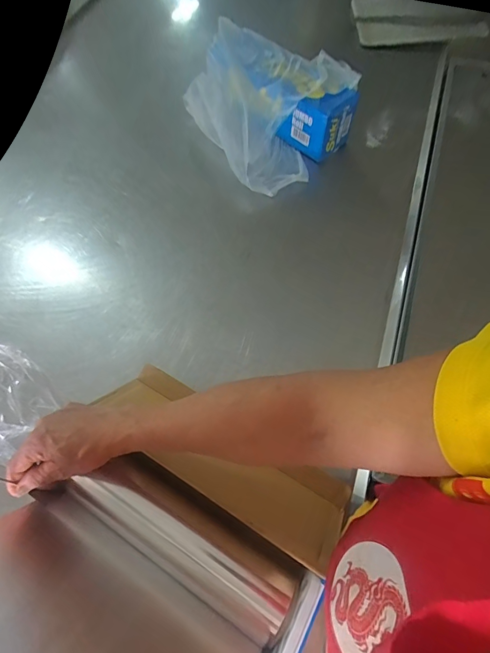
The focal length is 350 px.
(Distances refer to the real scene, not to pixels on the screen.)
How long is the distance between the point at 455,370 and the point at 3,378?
63.0cm

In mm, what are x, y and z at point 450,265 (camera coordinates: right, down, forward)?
(694, -206, 1190)

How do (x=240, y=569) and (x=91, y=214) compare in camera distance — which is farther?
(x=91, y=214)

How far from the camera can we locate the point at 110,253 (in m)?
0.68

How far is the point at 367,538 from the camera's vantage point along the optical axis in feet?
1.04

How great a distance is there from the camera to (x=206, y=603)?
0.40 meters

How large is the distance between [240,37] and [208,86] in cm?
14.1

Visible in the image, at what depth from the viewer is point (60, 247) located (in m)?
0.69

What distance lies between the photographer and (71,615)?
30.6 centimetres

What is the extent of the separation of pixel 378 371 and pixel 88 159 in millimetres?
809

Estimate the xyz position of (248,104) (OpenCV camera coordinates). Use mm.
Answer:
(6, -436, 694)

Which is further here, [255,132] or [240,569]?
[255,132]

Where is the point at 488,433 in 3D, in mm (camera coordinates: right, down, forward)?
(142, 63, 206)

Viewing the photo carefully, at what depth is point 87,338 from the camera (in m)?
0.62

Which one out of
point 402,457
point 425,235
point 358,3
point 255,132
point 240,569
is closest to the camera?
point 402,457

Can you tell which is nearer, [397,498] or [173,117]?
[397,498]

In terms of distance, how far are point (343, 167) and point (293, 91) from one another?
7.33 inches

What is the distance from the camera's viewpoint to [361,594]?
29.2cm

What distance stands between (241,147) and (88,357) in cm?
49.2

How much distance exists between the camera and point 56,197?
0.75 metres

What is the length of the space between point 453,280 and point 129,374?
114.5 cm

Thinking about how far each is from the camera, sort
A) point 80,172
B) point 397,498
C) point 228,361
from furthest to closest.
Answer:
point 80,172 > point 228,361 > point 397,498

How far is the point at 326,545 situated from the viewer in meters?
0.41
